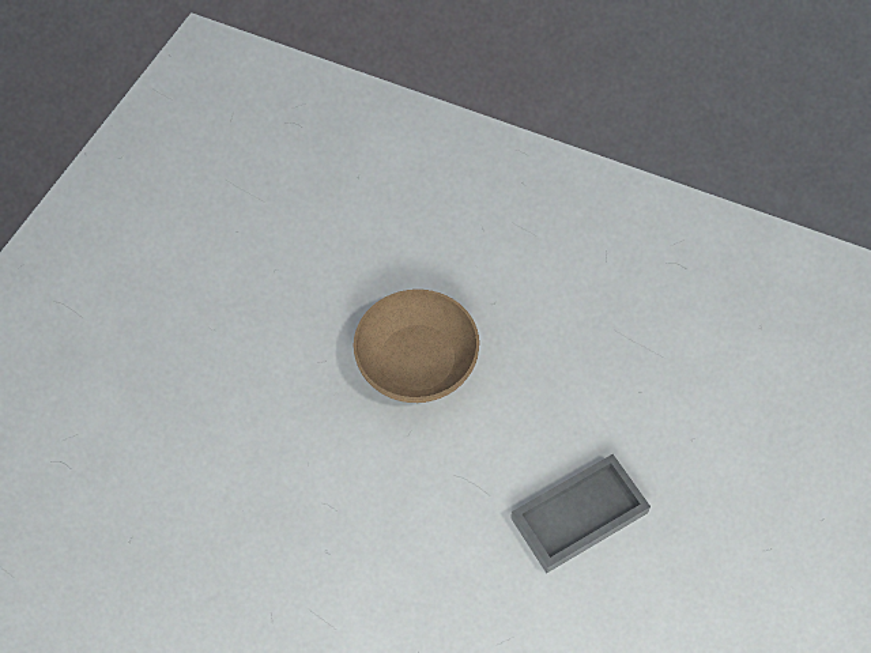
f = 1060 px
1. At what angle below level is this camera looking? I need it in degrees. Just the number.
61
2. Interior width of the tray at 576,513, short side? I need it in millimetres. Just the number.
32
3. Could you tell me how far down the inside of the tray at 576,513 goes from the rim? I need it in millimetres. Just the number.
8
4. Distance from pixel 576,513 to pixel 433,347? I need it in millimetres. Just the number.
152
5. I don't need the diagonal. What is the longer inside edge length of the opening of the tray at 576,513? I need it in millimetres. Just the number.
68
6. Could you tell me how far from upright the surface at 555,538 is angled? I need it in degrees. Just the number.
90
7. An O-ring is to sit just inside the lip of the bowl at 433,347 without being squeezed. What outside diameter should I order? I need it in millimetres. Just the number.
81
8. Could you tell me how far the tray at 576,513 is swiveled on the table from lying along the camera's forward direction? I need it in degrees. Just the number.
62
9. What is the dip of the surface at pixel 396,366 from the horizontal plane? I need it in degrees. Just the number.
0
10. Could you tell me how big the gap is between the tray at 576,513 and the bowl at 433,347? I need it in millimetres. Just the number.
88
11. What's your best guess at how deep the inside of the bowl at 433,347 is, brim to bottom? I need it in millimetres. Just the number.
21
